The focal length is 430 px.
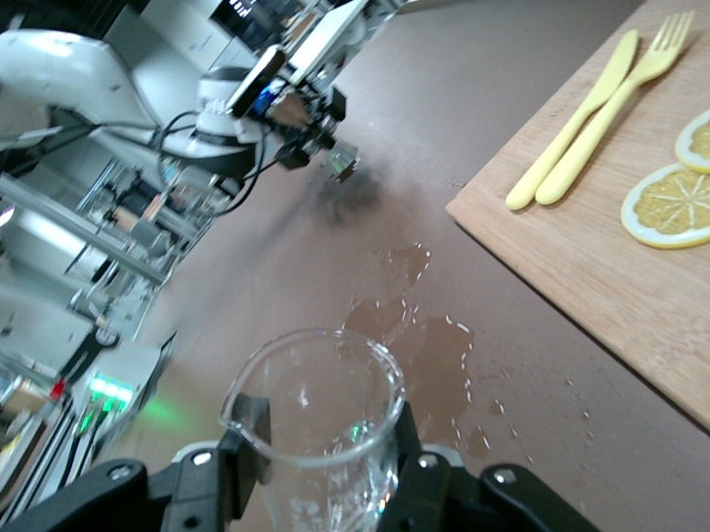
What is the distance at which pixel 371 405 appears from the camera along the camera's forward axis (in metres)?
0.161

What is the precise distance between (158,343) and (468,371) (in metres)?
0.928

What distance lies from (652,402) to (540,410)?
0.180 ft

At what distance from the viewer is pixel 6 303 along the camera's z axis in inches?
28.16

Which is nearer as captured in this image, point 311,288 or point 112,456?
point 311,288

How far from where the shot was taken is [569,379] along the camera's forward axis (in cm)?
23.4

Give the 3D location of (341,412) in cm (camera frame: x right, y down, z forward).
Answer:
(-0.6, 5.5, 16.2)

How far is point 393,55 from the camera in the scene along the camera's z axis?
0.969m

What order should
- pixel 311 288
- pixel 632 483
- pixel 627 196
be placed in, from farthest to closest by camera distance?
pixel 311 288 > pixel 627 196 > pixel 632 483

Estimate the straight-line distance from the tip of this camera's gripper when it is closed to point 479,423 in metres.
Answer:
0.133

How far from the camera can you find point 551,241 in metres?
0.278

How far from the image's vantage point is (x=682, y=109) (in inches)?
10.26

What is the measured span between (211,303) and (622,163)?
0.783 metres

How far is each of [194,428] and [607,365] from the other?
1.710 ft

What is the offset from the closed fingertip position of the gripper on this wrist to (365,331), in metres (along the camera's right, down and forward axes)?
(0.018, 0.001, 0.246)

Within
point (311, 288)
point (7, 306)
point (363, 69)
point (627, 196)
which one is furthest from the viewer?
point (363, 69)

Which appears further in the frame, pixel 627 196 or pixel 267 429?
pixel 627 196

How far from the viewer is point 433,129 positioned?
1.868ft

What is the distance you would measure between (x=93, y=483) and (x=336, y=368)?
82 mm

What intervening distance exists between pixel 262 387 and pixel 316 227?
1.769 ft

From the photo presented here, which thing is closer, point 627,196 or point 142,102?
point 627,196

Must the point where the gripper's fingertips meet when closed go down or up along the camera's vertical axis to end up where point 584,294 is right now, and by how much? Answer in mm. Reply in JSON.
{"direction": "up", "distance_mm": 45}

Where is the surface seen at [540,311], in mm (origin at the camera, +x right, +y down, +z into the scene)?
(117, 28, 274)

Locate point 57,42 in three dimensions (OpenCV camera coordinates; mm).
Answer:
(-421, -316, 596)

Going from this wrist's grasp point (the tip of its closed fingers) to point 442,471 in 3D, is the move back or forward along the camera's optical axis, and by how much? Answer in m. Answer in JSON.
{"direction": "back", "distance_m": 0.052}

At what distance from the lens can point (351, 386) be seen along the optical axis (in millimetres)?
162

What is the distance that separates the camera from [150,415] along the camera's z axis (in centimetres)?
74.6
